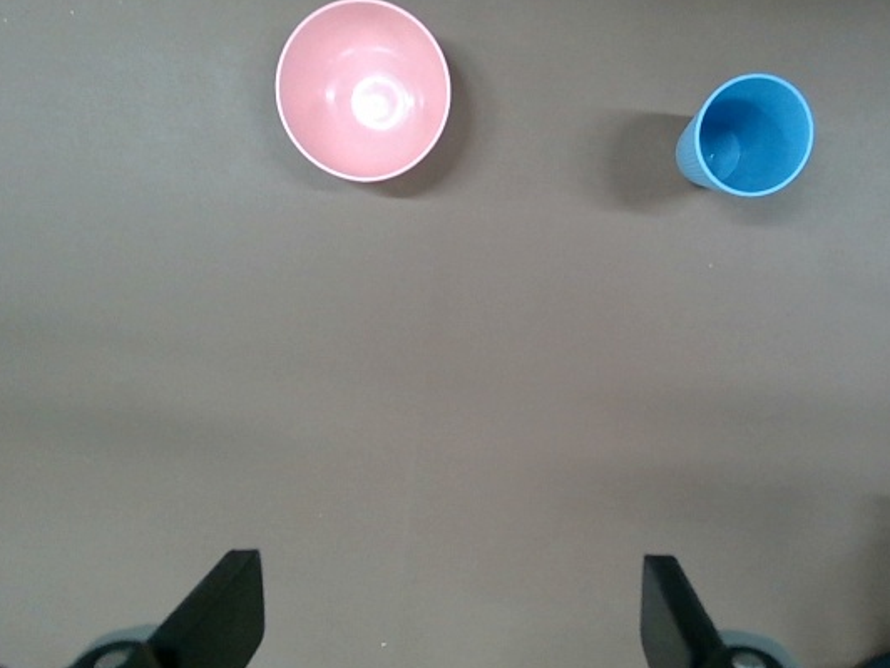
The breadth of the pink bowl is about 135 mm.
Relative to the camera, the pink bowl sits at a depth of 536 mm.
